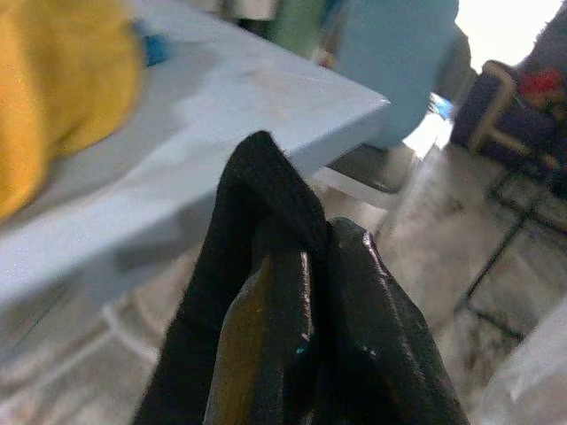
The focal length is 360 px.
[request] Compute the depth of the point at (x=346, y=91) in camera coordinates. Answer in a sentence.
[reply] Looking through the camera, the point at (x=346, y=91) is about 40.3cm away.
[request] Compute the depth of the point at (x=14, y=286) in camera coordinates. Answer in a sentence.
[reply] Looking through the camera, the point at (x=14, y=286) is about 15.0cm away.
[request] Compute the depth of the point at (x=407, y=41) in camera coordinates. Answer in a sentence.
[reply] Looking through the camera, the point at (x=407, y=41) is about 93.5cm away.
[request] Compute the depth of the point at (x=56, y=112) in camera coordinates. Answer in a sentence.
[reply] Looking through the camera, the point at (x=56, y=112) is about 19.7cm away.
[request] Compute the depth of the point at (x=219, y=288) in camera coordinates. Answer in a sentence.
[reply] Looking through the camera, the point at (x=219, y=288) is about 9.6cm away.
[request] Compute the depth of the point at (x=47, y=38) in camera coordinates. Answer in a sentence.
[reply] Looking through the camera, the point at (x=47, y=38) is about 19.4cm away.
